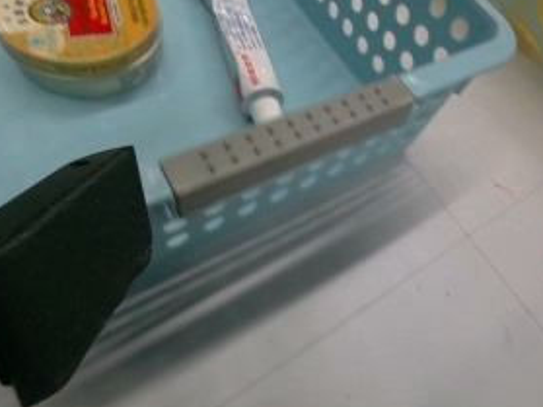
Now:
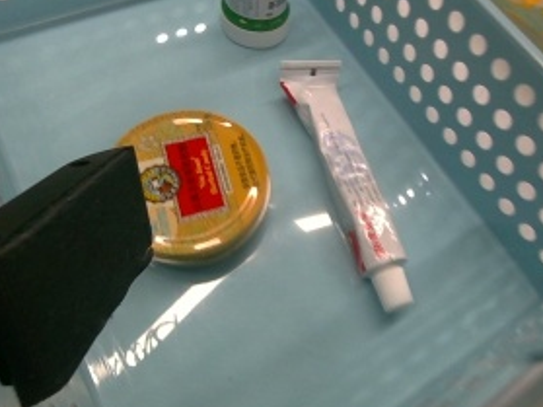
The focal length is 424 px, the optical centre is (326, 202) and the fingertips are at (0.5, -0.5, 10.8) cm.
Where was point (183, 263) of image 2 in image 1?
[68, 78]
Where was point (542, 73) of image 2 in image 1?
out of view
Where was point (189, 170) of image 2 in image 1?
[82, 4]
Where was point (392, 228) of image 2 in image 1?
[270, 68]
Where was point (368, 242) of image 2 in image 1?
[247, 76]
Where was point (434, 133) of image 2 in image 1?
[322, 11]
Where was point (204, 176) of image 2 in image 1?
[96, 10]
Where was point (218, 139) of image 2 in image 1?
out of view
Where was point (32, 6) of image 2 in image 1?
out of view
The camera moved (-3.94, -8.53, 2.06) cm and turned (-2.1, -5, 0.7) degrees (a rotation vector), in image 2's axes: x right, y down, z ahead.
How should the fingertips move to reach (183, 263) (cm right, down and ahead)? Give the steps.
In image 1: (68, 78)
Lens distortion: small
Corrected for the turn = (68, 78) rotated by (2.1, 5, -0.7) degrees = (112, 70)
Disparity in y = 70 − 263 = -193 px
Pixels from centre = 70 − 202 = -132 px
Depth = (focal length × move down − pixels from centre × move ahead) / disparity = (424 × (-8.53) − (-132) × 2.06) / (-193) = (-3616.72 − (-271.92)) / (-193) = -3344.8 / (-193) = 17.3 cm
Right of the camera = (x − centre x) × depth / focal length = (183 − 326) × 17.3 / 424 = -5.8 cm
Down from the camera = (y − centre y) × depth / focal length = (263 − 202) × 17.3 / 424 = 2.5 cm
Offset = (right, down, depth) − fingertips = (-5.8, 2.5, 17.3) − (0.5, -0.5, 10.8) = (-6.3, 3.0, 6.5) cm
Between the fingers? no
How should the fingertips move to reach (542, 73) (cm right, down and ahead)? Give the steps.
In image 1: out of view, so can't triangulate
Depth ≈ 16.0 cm
Right of the camera = (x − centre x) × depth / focal length = (542 − 326) × 16.0 / 424 = 8.2 cm
Down from the camera = (y − centre y) × depth / focal length = (73 − 202) × 16.0 / 424 = -4.9 cm
Offset = (right, down, depth) − fingertips = (8.2, -4.9, 16.0) − (0.5, -0.5, 10.8) = (7.7, -4.4, 5.2) cm
Between the fingers? no
